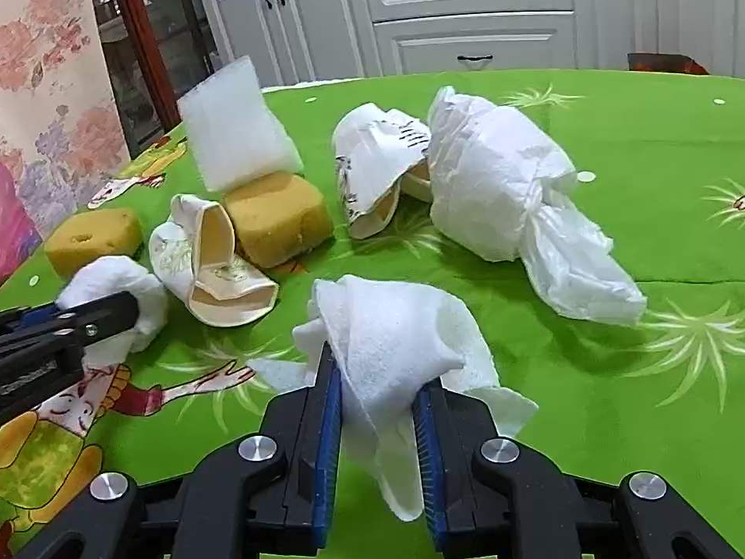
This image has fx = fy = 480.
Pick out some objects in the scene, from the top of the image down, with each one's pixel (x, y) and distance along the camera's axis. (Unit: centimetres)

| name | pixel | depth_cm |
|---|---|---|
| white plastic bag | [234, 139] | 26.8 |
| crumpled paper cup | [380, 155] | 25.5 |
| yellow sponge | [276, 217] | 25.0 |
| yellow sponge | [86, 236] | 28.7 |

